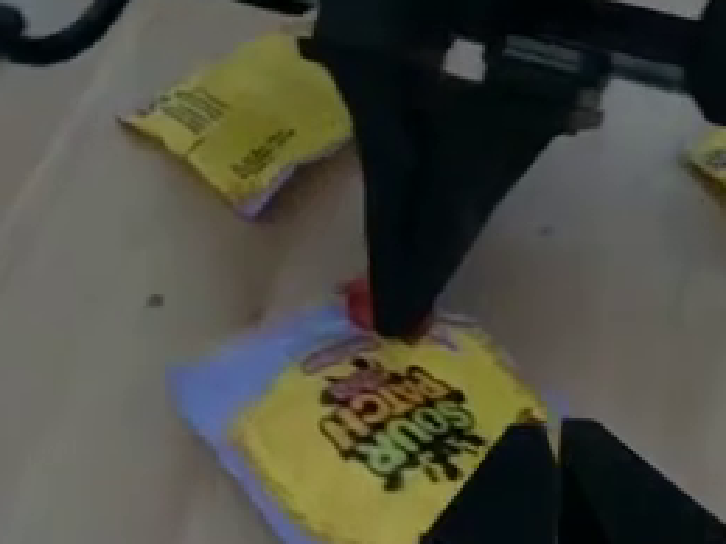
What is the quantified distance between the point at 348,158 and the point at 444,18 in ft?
0.283

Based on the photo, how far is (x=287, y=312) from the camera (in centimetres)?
25.9

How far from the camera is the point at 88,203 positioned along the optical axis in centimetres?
29.5

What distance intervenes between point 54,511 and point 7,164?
0.132 m

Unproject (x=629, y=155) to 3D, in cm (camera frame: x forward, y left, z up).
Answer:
(28.7, -8.6, 3.7)

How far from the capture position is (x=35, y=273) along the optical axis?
27.8 centimetres

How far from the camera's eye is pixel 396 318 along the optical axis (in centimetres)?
24.3

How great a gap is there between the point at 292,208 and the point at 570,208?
8.5 centimetres

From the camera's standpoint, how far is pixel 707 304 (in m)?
0.248

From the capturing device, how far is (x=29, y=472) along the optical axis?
0.770 ft

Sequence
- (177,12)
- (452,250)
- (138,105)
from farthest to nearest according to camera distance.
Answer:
1. (177,12)
2. (138,105)
3. (452,250)

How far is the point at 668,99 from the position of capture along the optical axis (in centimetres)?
30.2

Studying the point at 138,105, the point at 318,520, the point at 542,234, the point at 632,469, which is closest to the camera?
the point at 632,469

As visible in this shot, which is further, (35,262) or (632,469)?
(35,262)

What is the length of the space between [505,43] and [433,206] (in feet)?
0.145

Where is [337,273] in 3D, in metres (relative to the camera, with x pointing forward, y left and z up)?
(0.267, 0.007, -0.001)

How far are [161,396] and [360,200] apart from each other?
8.6 centimetres

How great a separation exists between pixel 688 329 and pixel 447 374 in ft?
0.224

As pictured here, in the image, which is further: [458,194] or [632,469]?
[458,194]

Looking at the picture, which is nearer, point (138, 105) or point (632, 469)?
point (632, 469)

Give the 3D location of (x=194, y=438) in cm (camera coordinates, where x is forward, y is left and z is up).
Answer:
(23.6, 4.2, -4.3)

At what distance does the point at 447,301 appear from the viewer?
0.256 m

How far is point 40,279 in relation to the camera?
0.906ft
